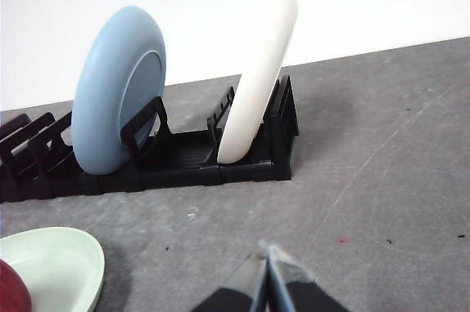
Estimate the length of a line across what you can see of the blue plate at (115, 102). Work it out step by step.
Real span ≈ 18.0 cm
Opposite edges: (83, 169), (151, 17)
Span in the image = sqrt((151 - 83)^2 + (169 - 17)^2) = 167 px
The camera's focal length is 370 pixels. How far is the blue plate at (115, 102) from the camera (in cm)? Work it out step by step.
Distance from the camera = focal length * real span / span in the image = 370 * 18.0 / 167 = 39.9 cm
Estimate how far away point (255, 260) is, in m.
0.113
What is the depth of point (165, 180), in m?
0.428
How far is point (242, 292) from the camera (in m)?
0.093
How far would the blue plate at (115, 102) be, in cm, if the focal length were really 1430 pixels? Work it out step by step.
Distance from the camera = focal length * real span / span in the image = 1430 * 18.0 / 167 = 154.1 cm
